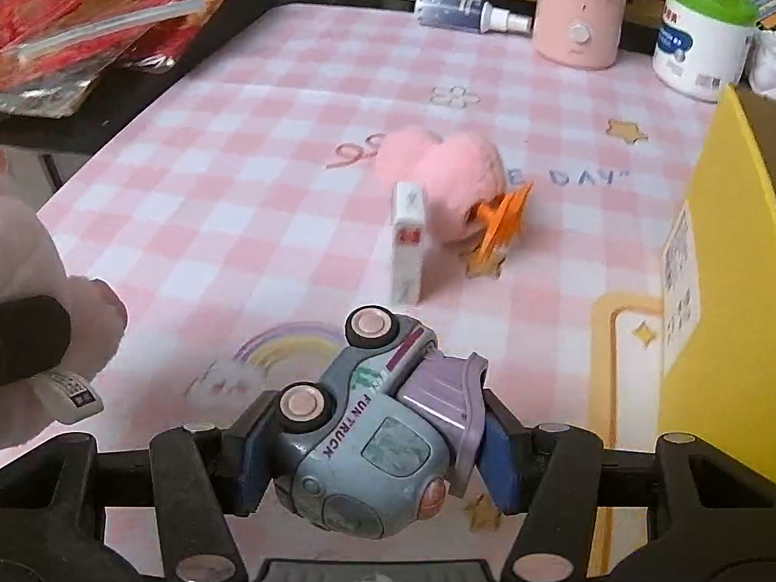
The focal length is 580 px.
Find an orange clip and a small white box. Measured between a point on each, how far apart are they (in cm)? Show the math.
Orange clip: pixel (497, 224), depth: about 29.2 cm
Small white box: pixel (407, 244), depth: about 26.8 cm
Gap across the image: about 4.9 cm
Depth gap = 29.2 - 26.8 = 2.4 cm
Total distance = sqrt(gap across the image^2 + depth gap^2) = sqrt(4.9^2 + 2.4^2) = 5.5 cm
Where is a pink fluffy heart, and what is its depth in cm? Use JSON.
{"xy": [439, 162], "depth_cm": 29.8}
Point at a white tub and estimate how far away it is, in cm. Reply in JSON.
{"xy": [706, 39], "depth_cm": 42.7}
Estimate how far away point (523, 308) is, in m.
0.294
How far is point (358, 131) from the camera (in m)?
0.416
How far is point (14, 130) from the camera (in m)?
0.460
